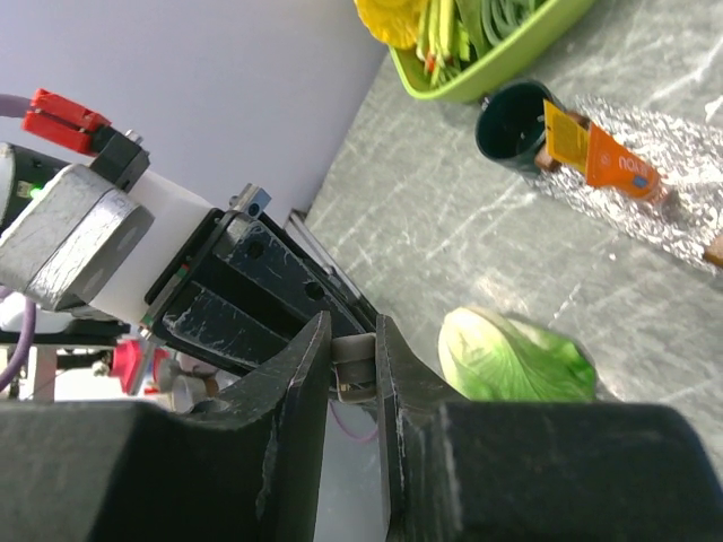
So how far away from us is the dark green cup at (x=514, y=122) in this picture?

51.5 cm

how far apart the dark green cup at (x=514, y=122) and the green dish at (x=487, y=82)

7.9 cm

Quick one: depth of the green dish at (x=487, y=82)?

55.8 cm

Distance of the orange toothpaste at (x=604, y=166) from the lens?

33.5 cm

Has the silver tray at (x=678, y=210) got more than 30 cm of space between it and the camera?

yes

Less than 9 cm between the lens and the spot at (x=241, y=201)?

no

